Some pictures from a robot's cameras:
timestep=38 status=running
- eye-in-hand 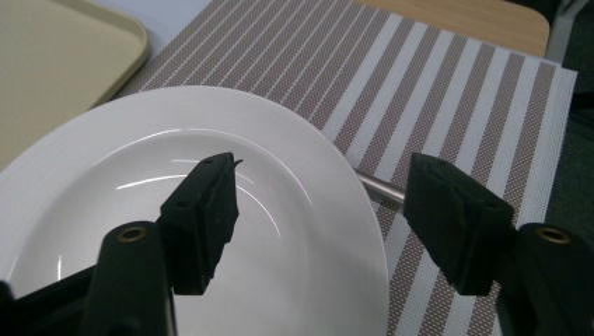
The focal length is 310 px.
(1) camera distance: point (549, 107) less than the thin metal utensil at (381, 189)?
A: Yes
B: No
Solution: B: No
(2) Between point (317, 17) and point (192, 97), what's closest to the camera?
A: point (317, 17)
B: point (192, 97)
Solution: B: point (192, 97)
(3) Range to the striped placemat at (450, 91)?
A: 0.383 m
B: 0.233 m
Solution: B: 0.233 m
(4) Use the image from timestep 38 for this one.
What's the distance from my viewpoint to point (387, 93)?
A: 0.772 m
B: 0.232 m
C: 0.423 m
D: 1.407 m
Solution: B: 0.232 m
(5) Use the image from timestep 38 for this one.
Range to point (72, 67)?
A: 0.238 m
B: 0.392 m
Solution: A: 0.238 m
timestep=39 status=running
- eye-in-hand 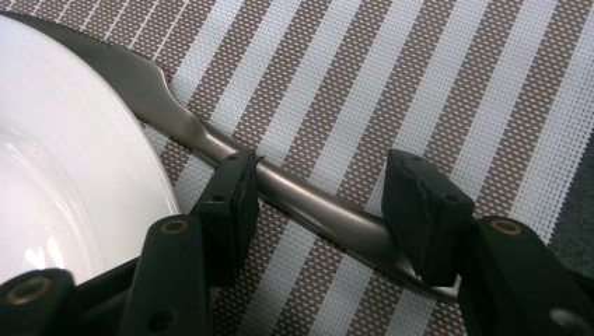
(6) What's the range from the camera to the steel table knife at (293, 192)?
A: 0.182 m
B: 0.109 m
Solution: B: 0.109 m
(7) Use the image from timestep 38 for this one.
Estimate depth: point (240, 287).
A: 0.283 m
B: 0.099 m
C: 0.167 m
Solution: C: 0.167 m
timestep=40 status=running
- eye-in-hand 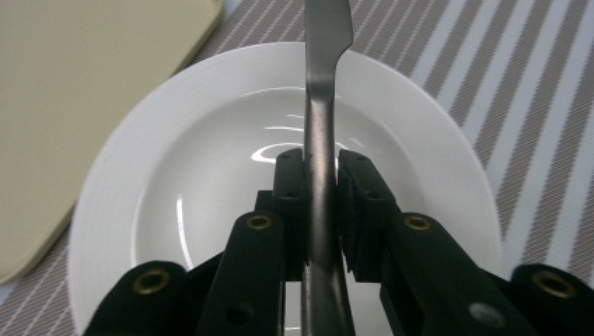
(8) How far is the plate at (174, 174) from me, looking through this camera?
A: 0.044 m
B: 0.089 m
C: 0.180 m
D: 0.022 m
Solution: C: 0.180 m
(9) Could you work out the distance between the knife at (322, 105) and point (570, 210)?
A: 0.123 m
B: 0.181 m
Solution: B: 0.181 m
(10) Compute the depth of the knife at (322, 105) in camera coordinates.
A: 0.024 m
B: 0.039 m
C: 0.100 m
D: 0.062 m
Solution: C: 0.100 m
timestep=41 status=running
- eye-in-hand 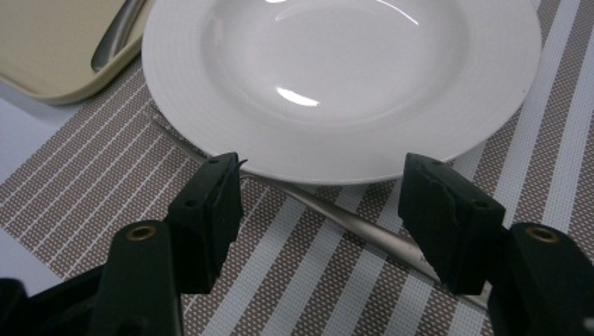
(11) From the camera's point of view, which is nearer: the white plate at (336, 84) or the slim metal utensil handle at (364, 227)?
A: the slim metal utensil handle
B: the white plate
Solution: A: the slim metal utensil handle
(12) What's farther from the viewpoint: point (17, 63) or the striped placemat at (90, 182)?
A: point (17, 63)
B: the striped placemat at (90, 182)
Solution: A: point (17, 63)
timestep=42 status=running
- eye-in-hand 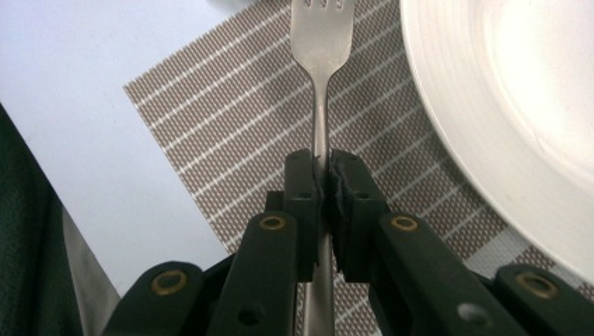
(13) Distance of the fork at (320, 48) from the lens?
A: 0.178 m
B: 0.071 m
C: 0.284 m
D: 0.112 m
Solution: D: 0.112 m
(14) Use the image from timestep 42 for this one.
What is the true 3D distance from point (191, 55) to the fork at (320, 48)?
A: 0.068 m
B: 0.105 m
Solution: A: 0.068 m
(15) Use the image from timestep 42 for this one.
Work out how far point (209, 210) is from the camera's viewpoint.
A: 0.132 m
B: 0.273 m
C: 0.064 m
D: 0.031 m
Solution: A: 0.132 m
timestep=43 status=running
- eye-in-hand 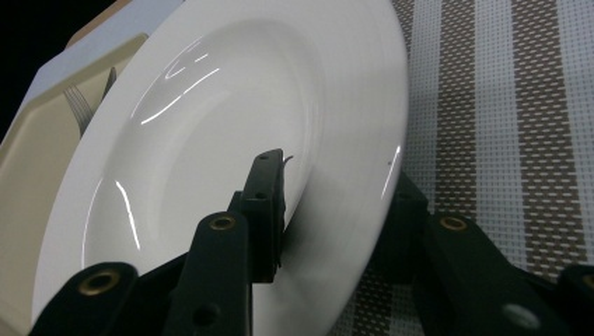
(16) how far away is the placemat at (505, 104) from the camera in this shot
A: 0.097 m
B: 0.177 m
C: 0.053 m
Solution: A: 0.097 m
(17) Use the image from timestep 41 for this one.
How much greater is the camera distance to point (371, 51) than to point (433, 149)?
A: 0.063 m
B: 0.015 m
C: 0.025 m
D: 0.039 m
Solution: A: 0.063 m
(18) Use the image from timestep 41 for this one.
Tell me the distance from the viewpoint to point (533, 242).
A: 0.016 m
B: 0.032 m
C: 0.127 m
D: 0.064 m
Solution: D: 0.064 m
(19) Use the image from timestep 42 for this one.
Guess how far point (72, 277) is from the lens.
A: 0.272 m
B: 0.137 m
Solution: B: 0.137 m
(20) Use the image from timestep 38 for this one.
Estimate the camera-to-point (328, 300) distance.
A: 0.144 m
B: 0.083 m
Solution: A: 0.144 m
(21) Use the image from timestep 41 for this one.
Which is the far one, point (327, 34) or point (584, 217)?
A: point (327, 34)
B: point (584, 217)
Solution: A: point (327, 34)
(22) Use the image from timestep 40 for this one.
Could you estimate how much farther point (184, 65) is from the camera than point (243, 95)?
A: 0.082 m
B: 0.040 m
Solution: B: 0.040 m
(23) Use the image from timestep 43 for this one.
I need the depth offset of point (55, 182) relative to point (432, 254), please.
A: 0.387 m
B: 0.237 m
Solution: B: 0.237 m
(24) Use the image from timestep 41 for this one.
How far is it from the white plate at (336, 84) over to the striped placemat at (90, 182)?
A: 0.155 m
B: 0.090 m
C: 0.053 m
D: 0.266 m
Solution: A: 0.155 m
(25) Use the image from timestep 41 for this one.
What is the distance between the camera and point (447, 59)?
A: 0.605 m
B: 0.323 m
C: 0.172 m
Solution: C: 0.172 m
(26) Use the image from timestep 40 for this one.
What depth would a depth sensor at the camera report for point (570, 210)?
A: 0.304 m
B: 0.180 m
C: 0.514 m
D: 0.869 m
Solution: B: 0.180 m
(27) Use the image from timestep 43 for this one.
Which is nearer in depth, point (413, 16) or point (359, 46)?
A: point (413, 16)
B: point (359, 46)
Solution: B: point (359, 46)
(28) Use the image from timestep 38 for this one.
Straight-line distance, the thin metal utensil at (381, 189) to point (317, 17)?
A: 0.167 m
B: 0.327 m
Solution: A: 0.167 m
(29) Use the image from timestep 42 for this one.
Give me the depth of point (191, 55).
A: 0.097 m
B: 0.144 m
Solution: B: 0.144 m
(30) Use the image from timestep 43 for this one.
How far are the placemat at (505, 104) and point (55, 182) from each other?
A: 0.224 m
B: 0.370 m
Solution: B: 0.370 m
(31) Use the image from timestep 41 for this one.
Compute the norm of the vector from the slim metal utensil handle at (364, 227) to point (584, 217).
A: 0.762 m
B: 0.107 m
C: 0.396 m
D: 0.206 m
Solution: B: 0.107 m
